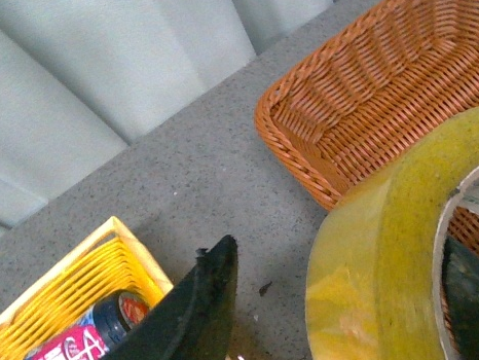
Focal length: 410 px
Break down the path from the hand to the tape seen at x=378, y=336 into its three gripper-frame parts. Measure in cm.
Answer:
The move is 0.7 cm to the right, 0.3 cm down and 2.3 cm back.
